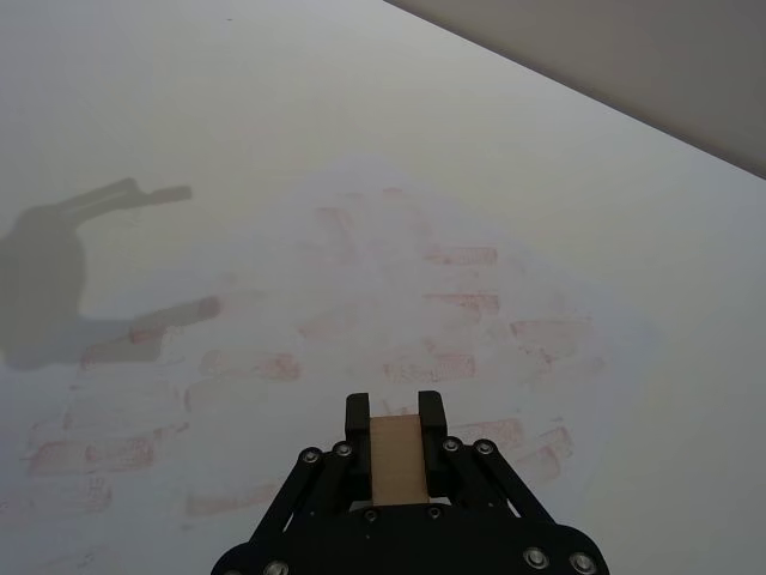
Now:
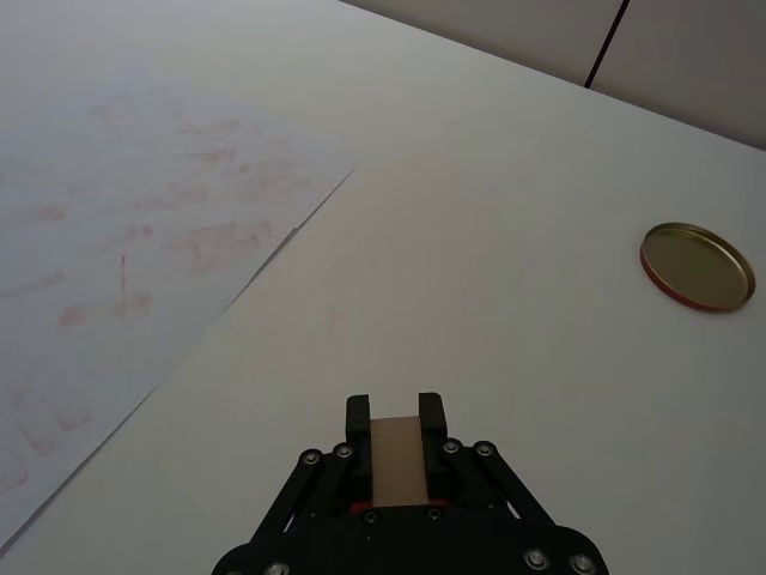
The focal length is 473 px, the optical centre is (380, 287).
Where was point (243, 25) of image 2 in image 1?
[480, 111]
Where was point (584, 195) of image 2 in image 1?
out of view
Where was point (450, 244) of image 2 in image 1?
out of view
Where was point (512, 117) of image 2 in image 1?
out of view
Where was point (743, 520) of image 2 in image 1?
out of view
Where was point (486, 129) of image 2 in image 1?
out of view
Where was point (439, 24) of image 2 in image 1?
[718, 136]
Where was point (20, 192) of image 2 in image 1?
[241, 330]
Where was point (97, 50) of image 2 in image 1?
[320, 128]
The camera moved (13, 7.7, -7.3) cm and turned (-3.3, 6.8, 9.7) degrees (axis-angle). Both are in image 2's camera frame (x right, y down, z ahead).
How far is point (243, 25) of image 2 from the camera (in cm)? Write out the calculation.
Same point in image 1: (480, 111)
Lens distortion: small
Corrected for the turn = (480, 111) rotated by (3.3, -6.8, -9.7) degrees = (391, 72)
Parallax in x = 391 - 243 = 148 px
Pixels from centre = 391 - 380 = 11 px
Depth = (focal length * move right - pixels from centre * move ahead) / parallax = (473 * 13 - 11 * (-7.3)) / 148 = (6149 - (-80.3)) / 148 = 6229.3 / 148 = 42.1 cm
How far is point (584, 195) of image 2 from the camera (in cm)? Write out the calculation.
Same point in image 1: out of view, so can't triangulate
Depth by eye ~ 33.2 cm
